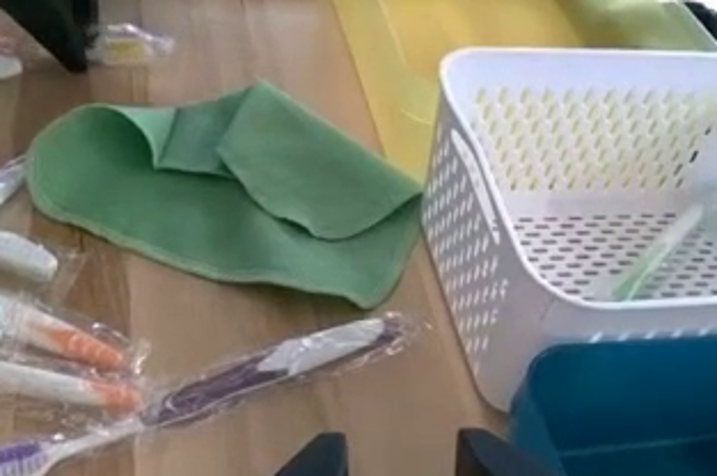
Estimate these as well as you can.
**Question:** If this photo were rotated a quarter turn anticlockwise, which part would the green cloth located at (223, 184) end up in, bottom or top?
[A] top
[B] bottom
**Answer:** [B] bottom

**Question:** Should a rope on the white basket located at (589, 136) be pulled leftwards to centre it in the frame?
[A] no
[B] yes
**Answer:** [B] yes

